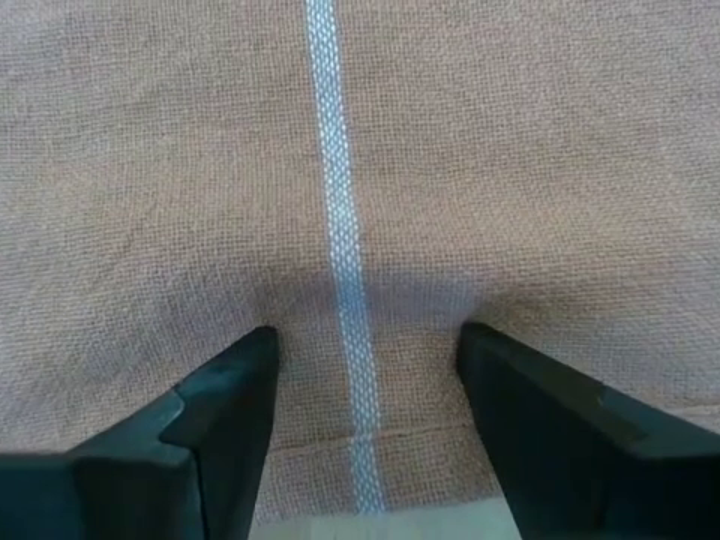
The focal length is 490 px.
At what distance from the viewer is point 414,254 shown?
0.10 meters

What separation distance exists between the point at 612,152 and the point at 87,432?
134mm

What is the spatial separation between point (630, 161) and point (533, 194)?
2.4 cm

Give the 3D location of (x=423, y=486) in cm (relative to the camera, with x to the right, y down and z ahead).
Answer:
(1.3, 4.6, 10.4)

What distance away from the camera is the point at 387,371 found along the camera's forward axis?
10.5 cm

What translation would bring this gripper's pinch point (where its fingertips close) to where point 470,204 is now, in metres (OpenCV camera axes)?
(0.021, -0.033, 0.001)

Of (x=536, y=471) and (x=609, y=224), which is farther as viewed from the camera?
(x=609, y=224)

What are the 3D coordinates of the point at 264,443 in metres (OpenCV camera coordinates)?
(-0.018, 0.032, 0.090)

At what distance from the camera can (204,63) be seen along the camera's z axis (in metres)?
0.11

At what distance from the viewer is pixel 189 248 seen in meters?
0.10

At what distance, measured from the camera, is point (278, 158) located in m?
0.11

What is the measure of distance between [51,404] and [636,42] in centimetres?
15.4

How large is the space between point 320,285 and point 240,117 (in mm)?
42

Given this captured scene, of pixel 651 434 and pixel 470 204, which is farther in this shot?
pixel 470 204

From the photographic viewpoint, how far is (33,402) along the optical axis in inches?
4.03

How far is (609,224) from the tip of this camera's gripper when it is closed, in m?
0.06

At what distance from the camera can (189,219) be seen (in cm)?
10.4

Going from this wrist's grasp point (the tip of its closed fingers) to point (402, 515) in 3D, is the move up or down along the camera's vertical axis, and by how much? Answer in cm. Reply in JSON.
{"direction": "down", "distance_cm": 3.4}

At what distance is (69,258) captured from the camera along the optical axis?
104mm

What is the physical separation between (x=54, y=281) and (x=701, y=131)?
15.0 centimetres

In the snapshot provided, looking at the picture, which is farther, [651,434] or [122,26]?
[122,26]

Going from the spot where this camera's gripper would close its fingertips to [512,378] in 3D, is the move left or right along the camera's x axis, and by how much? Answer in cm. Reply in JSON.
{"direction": "right", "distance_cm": 2.3}

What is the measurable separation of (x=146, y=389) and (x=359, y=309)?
2.00 inches

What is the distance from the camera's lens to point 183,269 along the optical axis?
0.339ft

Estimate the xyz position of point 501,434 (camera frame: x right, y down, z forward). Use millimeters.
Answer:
(25, 30, 89)
